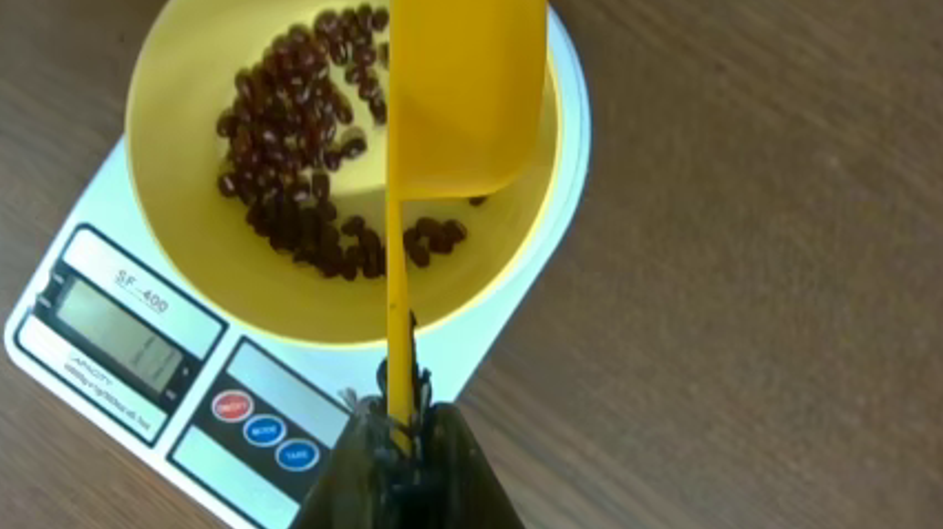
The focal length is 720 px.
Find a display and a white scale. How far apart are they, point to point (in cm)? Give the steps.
Display: at (87, 310), depth ≈ 26.3 cm
White scale: at (215, 397), depth ≈ 25.6 cm
Offset in the image plane ≈ 5.7 cm
Depth offset = 26.3 - 25.6 = 0.7 cm
Total distance = sqrt(offset in the image plane^2 + depth offset^2) = sqrt(5.7^2 + 0.7^2) = 5.7 cm
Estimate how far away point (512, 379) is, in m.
0.267
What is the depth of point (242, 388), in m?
0.254
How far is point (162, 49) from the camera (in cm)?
20.4
